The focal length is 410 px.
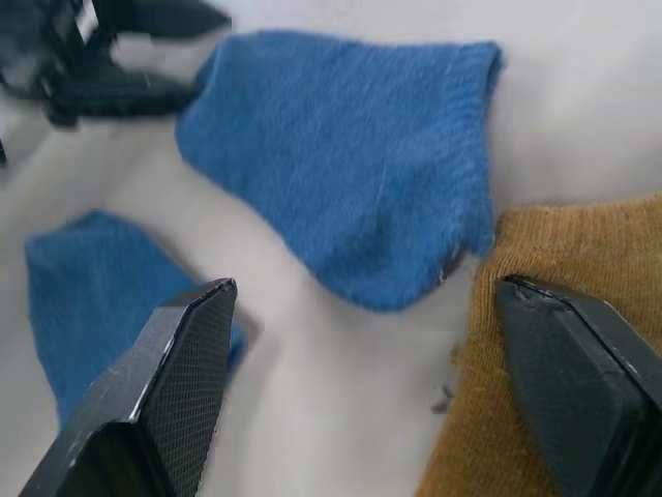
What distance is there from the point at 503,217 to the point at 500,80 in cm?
4.9

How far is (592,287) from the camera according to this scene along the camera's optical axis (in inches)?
3.46

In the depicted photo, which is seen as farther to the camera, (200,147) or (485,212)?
(200,147)

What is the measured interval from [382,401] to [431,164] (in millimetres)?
65

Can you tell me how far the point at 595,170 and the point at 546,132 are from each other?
1.6 centimetres

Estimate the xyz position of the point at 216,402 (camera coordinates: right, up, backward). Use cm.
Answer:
(-2.3, -3.3, -8.7)

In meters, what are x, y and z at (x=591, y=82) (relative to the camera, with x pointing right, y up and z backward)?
(0.073, 0.046, -0.111)

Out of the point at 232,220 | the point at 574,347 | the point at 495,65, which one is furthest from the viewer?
the point at 232,220

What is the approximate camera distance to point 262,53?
0.548ft

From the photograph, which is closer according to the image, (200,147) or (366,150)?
(366,150)

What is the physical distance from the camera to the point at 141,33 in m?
0.224

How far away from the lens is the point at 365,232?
113 millimetres

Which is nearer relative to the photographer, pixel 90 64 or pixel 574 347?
pixel 574 347

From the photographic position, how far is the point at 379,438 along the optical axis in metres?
0.106

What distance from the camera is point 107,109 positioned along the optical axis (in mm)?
196

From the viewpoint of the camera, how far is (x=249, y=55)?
16.8 cm

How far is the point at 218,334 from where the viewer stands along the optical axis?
0.090 metres

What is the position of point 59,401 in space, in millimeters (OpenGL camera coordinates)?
(-108, -62, -164)

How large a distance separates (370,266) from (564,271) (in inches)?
1.83

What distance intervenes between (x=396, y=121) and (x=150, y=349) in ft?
0.303

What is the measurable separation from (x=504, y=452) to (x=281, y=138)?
11.7 centimetres

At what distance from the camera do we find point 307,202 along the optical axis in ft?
0.432

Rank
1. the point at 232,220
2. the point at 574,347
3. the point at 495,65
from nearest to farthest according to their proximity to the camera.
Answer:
1. the point at 574,347
2. the point at 495,65
3. the point at 232,220
